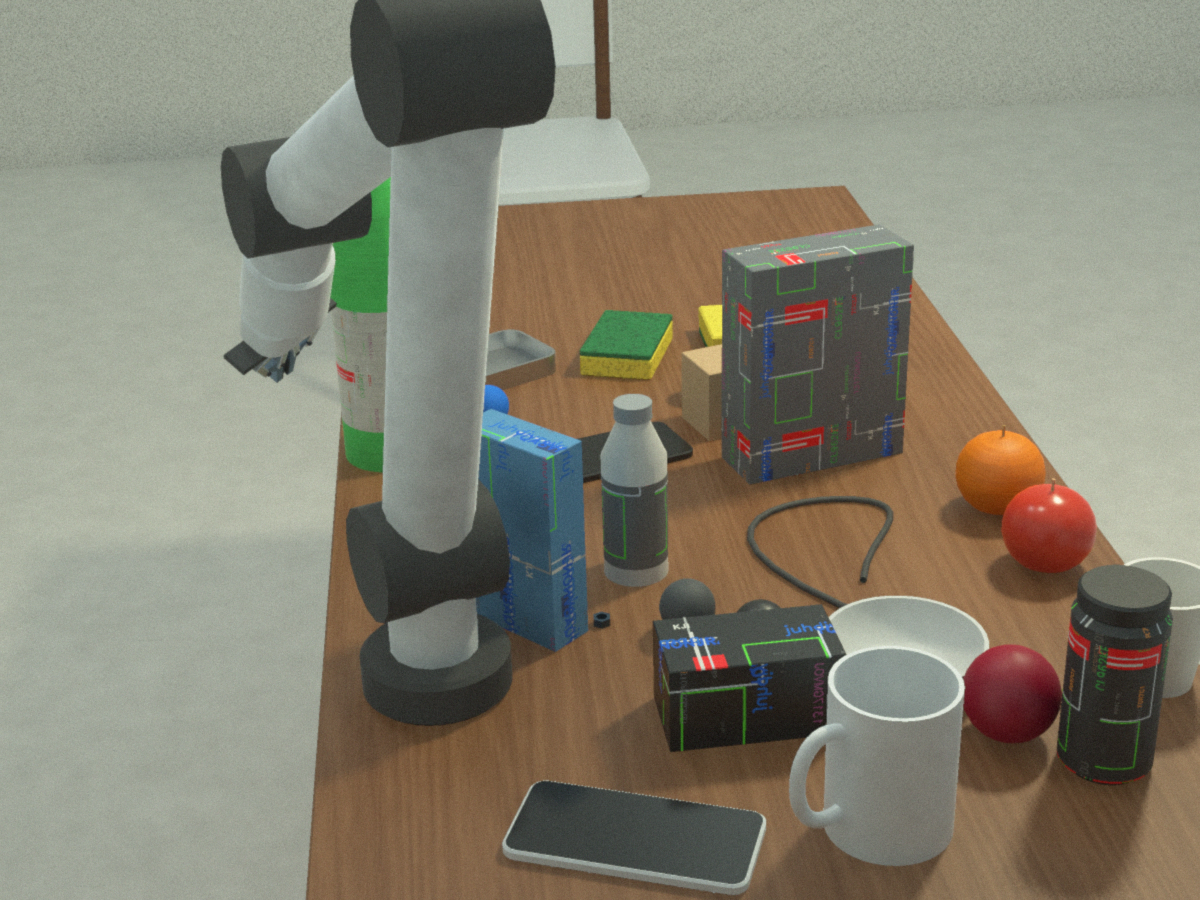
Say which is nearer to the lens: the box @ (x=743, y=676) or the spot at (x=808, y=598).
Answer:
The box @ (x=743, y=676).
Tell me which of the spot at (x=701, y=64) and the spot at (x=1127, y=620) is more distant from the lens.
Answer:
The spot at (x=701, y=64).
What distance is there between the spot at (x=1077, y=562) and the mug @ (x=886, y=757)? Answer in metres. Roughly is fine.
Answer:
0.4 metres.
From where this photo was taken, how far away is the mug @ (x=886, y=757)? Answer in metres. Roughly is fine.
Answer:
1.1 metres.
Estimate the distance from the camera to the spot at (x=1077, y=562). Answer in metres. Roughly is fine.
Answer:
1.4 metres.
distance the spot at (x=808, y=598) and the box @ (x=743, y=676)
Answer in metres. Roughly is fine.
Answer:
0.2 metres.
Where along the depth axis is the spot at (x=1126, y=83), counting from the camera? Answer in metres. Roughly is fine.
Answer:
5.0 metres.
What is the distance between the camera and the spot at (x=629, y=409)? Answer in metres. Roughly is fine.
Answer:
1.3 metres.
